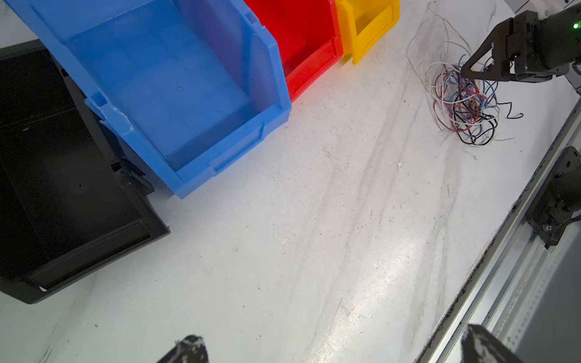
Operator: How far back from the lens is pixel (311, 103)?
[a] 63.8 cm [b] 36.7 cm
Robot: b
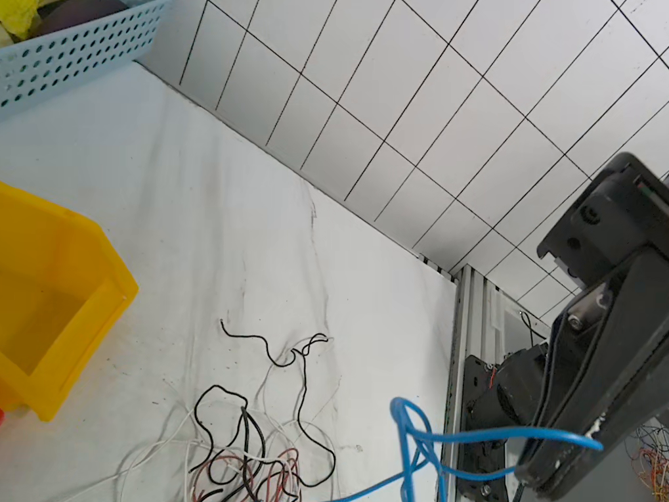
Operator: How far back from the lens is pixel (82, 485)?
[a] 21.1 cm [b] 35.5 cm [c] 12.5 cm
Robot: b
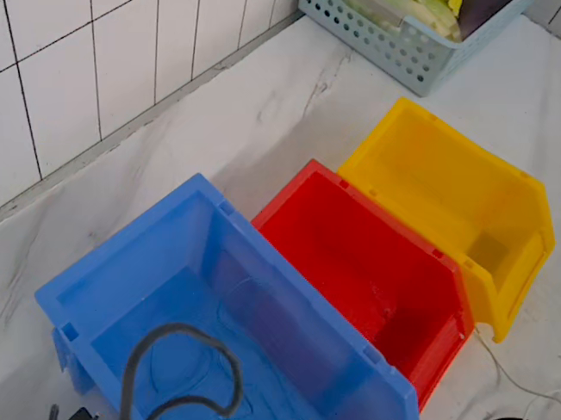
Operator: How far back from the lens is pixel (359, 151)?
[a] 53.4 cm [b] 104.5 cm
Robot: a
